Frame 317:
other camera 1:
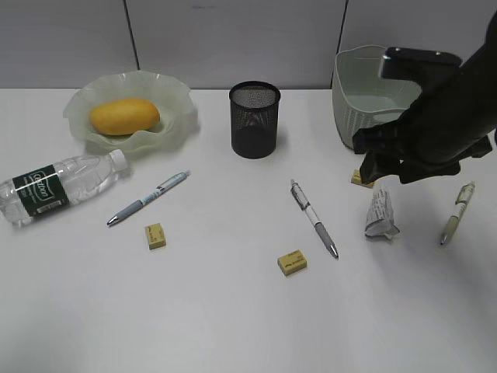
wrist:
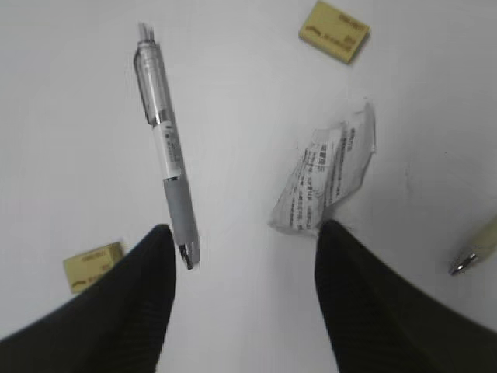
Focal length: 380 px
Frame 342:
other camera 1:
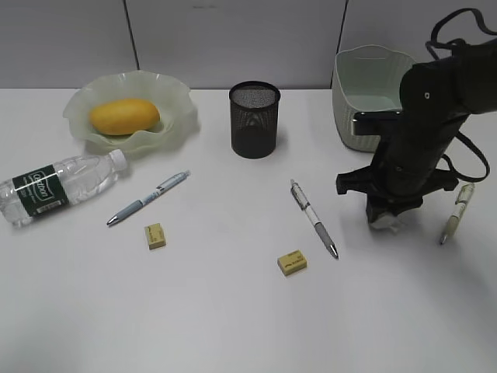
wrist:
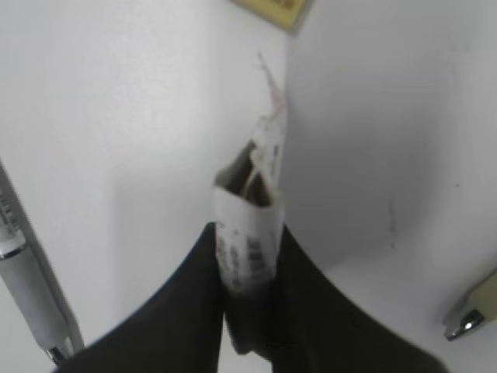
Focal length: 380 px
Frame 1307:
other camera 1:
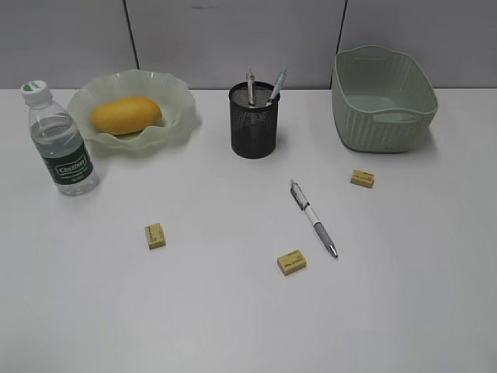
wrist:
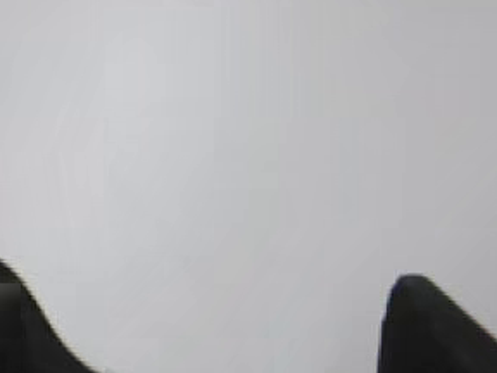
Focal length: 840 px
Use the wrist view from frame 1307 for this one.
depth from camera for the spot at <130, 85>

about 33.0 centimeters

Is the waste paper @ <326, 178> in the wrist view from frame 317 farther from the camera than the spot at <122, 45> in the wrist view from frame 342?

yes

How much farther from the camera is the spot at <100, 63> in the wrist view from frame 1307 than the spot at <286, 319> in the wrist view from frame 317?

10.7 centimeters

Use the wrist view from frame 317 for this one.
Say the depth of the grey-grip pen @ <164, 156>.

about 22.3 centimeters

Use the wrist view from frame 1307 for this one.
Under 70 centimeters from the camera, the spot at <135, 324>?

yes

